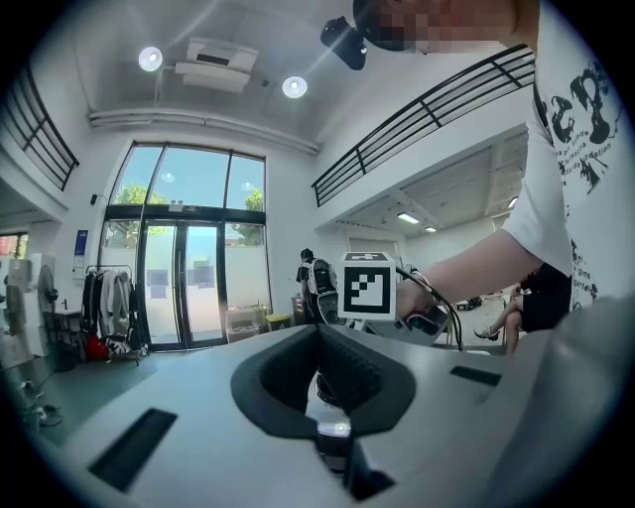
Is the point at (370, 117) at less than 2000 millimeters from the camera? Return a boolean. false
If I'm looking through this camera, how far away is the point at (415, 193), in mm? 3467 millimeters
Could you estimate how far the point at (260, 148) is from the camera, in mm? 4020 millimeters
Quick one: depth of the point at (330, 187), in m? 4.322 meters
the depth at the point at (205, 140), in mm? 3143 millimeters
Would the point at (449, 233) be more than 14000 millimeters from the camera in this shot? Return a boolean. false
